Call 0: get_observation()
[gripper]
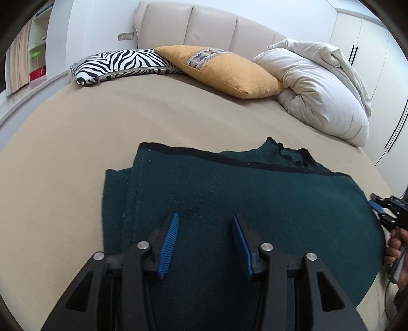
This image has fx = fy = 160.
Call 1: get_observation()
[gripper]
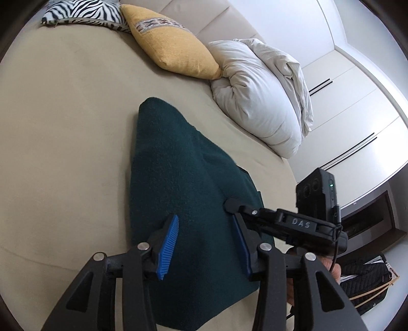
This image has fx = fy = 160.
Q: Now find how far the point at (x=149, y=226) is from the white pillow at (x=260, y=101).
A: roughly 468 millimeters
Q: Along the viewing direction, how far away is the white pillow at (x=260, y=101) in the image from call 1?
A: roughly 425 millimeters
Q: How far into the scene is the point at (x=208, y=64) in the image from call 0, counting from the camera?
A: roughly 336 millimeters
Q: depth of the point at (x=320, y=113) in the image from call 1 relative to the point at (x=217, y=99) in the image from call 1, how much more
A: roughly 890 millimeters
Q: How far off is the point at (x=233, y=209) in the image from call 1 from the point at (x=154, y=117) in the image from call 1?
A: roughly 136 millimeters
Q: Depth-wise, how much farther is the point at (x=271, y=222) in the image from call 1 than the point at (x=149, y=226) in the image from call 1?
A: roughly 46 millimeters
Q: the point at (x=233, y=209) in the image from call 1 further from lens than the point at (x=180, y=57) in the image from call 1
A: no
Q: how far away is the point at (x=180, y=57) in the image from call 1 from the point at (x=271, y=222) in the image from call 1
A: roughly 391 millimeters
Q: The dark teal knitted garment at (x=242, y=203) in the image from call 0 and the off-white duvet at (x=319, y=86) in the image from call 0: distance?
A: roughly 474 millimeters
